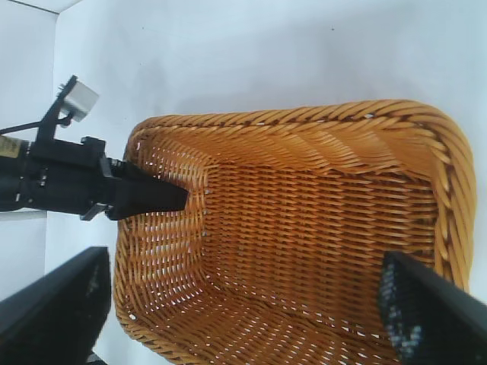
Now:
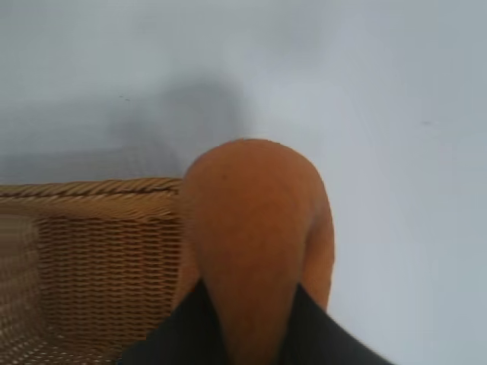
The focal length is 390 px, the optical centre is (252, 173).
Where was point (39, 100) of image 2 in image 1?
[221, 39]
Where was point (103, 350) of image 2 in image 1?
[261, 311]
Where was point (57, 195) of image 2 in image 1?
[241, 125]
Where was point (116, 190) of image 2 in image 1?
[312, 118]
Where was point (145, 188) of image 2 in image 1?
[354, 116]
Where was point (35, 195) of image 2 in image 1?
[217, 125]
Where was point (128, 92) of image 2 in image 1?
[321, 22]
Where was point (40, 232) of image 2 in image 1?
[209, 177]
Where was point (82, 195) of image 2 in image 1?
[270, 124]
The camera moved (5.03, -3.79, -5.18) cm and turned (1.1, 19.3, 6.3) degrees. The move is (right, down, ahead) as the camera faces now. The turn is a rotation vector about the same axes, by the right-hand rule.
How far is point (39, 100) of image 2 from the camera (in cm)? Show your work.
Same point in image 1: (221, 39)
Lens distortion: small
With the camera's turn undone = (221, 39) rotated by (-1.1, -19.3, -6.3) degrees = (64, 47)
Parallax in y = 47 - 100 = -53 px
Pixels from centre = 47 - 173 = -126 px
Depth = (focal length * move down - pixels from centre * move ahead) / parallax = (390 * (-3.79) - (-126) * (-5.18)) / (-53) = (-1478.1 - 652.68) / (-53) = -2130.78 / (-53) = 40.2 cm
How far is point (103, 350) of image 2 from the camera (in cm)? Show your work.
Same point in image 1: (261, 311)
Lens distortion: small
With the camera's turn undone = (261, 311) rotated by (-1.1, -19.3, -6.3) degrees = (142, 331)
Parallax in x = 142 - 103 = 39 px
Pixels from centre = 142 - 252 = -110 px
Depth = (focal length * move right - pixels from centre * move ahead) / parallax = (390 * 5.03 - (-110) * (-5.18)) / 39 = (1961.7 - 569.8) / 39 = 1391.9 / 39 = 35.7 cm
